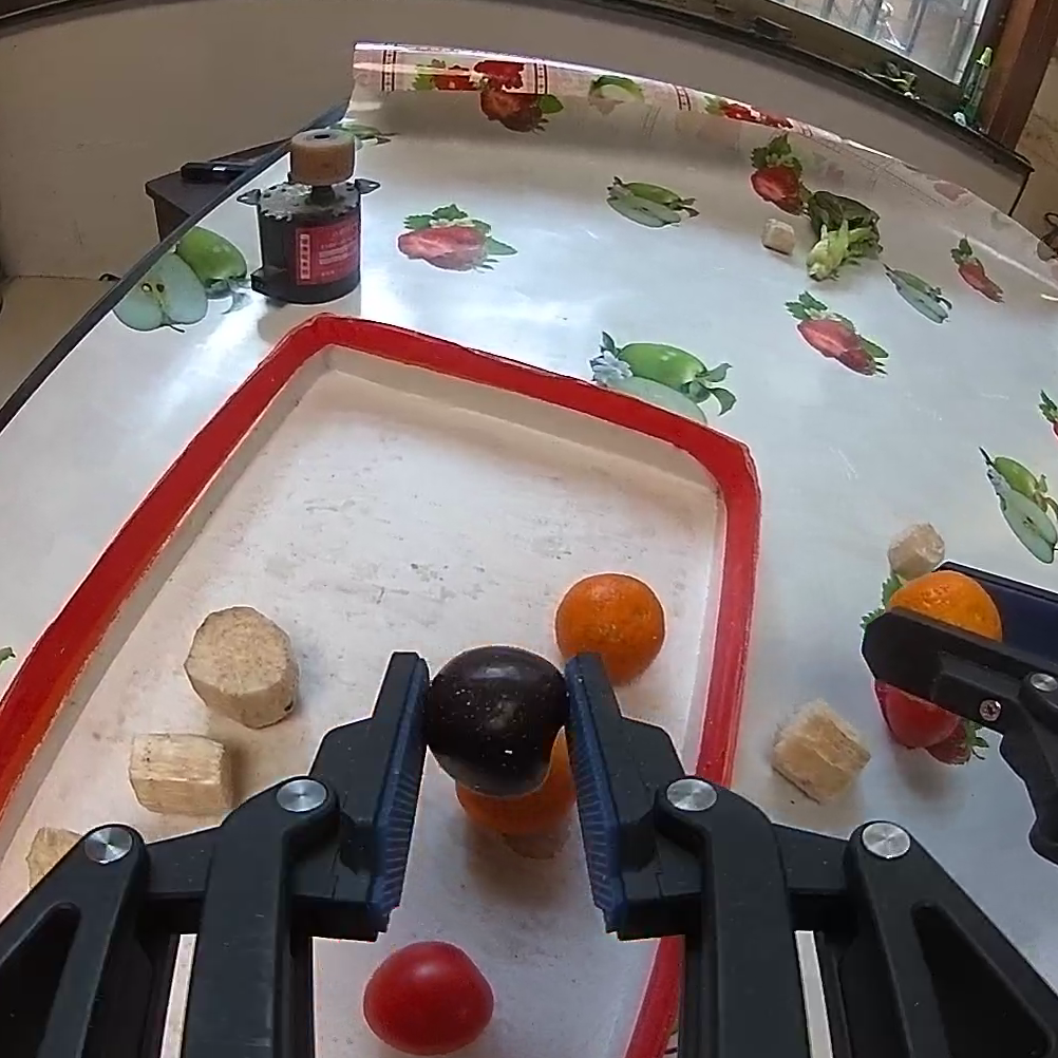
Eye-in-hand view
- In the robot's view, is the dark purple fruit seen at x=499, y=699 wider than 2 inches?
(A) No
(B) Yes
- A
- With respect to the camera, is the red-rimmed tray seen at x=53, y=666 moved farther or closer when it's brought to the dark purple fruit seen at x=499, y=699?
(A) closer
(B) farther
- A
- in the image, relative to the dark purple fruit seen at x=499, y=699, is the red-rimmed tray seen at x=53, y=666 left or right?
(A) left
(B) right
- A
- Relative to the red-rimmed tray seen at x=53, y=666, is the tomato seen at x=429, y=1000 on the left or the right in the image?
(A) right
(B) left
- A
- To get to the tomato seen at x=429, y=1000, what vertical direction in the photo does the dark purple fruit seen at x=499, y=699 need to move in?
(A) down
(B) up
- A
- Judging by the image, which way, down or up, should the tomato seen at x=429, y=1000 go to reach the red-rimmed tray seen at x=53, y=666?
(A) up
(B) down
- A
